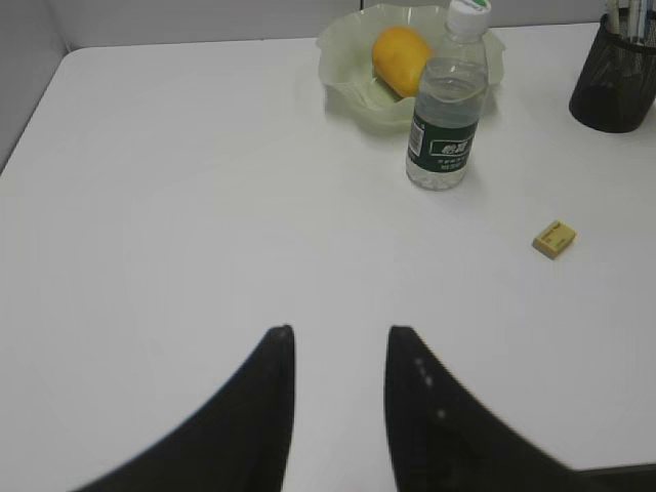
<question>How should the TCP move vertically in its camera image, up or down, to point straight at the bottle? Answer in JSON.</question>
<answer>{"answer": "up"}</answer>
<question>How far would the fingers have to move in a straight line to touch the yellow eraser in cm? Answer in JSON.</question>
<answer>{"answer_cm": 37.4}</answer>
<question>How far is the bottle displaced sideways from the gripper fingers in cm? Answer in JSON. Positive means right.</question>
<answer>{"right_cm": 9.7}</answer>
<question>Distance from the jaw tips to the bottle along the approach axis in cm? Answer in JSON.</question>
<answer>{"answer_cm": 32.9}</answer>
